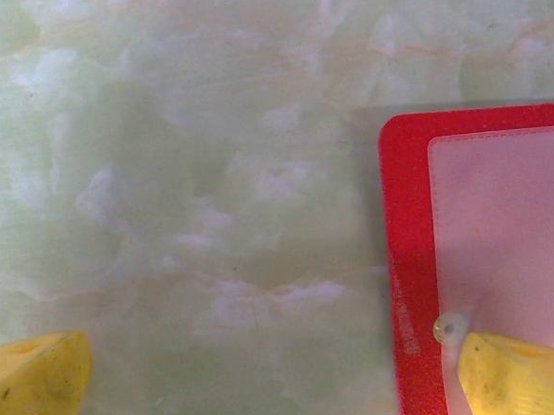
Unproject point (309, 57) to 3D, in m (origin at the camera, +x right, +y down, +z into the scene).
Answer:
(0.009, -0.043, 0.106)

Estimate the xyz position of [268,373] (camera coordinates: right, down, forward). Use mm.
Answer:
(-2, 43, 96)

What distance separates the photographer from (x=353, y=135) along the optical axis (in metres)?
0.104

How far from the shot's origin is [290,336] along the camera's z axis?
0.318 ft

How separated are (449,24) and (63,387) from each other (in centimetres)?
13.8

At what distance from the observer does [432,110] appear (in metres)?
0.105

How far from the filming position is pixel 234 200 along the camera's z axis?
10.1cm

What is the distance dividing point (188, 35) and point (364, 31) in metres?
0.050

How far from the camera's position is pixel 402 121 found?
0.329 ft

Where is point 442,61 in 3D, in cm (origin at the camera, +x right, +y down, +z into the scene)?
(4.7, -4.1, 10.6)

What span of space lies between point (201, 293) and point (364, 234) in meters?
0.046

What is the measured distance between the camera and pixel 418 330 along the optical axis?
96 millimetres

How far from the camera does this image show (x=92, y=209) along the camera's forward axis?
0.330ft

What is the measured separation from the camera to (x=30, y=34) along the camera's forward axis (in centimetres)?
10.7

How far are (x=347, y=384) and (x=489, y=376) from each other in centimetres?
3.3

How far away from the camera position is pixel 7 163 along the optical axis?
102 mm

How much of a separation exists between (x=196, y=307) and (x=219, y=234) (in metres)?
0.020

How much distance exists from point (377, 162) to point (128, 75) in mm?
74
